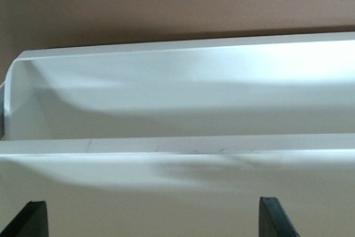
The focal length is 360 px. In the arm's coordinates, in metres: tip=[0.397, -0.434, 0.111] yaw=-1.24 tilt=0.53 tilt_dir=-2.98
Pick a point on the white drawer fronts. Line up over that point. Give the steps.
White drawer fronts: pixel (210, 160)
Going straight down, the gripper lands at: (154, 206)
Offset right in the picture ≈ 0.024 m
Offset up in the picture ≈ 0.006 m
Picture right, in the arm's axes = (cos(yaw), sin(yaw)) = (cos(-1.24), sin(-1.24)) = (0.325, -0.946)
Picture up, in the arm's axes = (-sin(yaw), cos(yaw)) = (0.946, 0.325)
Move = offset right · picture right + offset up · picture up = 0.024 · (0.325, -0.946) + 0.006 · (0.946, 0.325) = (0.013, -0.021) m
Target = tip + move = (0.397, -0.434) + (0.013, -0.021) = (0.410, -0.455) m
Length of the move = √(0.013² + (-0.021)²) = 0.025 m
Lined up to begin with (within 0.02 m)? 0.025 ≥ 0.02, so no
